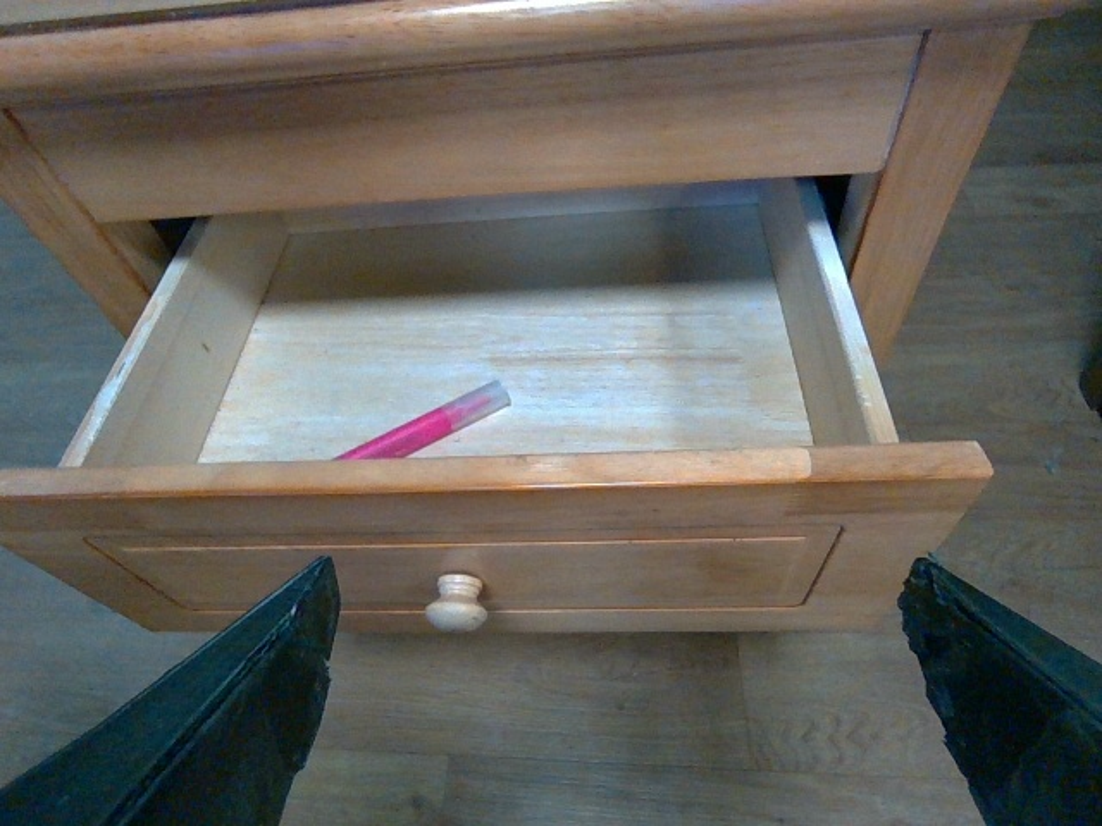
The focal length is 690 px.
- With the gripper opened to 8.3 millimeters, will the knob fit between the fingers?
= no
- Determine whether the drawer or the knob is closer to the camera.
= drawer
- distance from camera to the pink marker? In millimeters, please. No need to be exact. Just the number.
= 363
